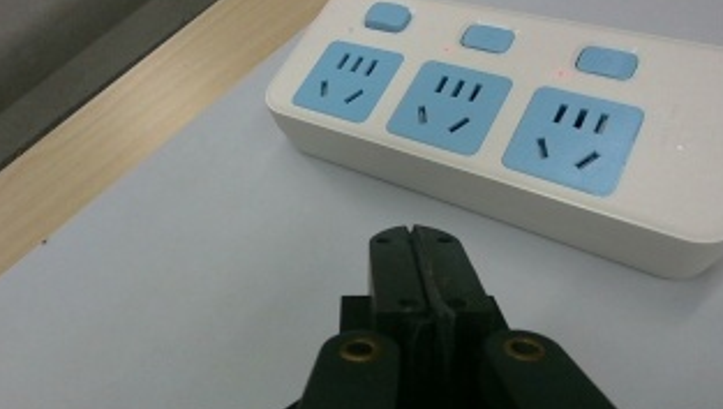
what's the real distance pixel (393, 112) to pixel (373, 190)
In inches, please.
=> 1.4 in
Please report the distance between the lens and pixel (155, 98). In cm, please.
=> 30.1 cm
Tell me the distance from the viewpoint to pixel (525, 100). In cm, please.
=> 16.8 cm
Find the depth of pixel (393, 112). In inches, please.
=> 7.1 in
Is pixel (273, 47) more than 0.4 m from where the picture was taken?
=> no
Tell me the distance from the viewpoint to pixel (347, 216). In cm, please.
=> 20.1 cm
